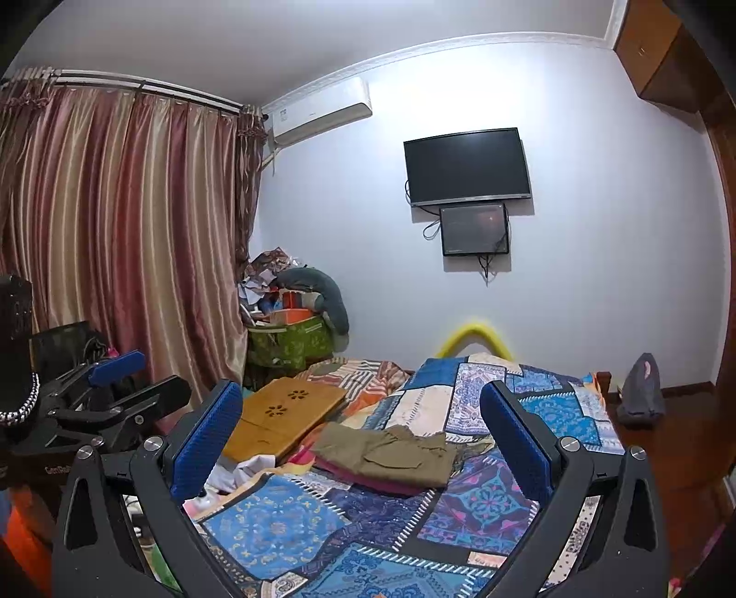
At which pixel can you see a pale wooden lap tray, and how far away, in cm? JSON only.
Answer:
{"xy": [280, 421], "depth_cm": 85.6}

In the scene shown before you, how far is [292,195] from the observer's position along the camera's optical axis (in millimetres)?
2126

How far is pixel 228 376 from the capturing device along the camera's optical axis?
1717 millimetres

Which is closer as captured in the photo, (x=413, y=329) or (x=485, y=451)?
(x=485, y=451)

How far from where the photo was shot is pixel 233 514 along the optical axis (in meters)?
0.366

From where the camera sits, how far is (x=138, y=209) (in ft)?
4.178

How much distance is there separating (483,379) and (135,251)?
6.123ft

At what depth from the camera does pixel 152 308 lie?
1.344 metres

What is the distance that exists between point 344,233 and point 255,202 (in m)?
0.894

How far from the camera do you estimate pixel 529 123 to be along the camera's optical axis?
4.043ft

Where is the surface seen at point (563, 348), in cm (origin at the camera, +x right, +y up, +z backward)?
(123.8, -26.2, -139.2)

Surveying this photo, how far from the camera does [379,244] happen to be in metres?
1.854

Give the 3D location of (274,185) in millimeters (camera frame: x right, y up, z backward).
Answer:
(-722, 1024, -2201)

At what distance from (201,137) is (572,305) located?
2802mm

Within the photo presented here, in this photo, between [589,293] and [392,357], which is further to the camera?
[392,357]

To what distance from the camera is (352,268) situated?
1976 mm

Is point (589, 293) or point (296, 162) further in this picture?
point (296, 162)

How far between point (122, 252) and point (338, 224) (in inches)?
58.16
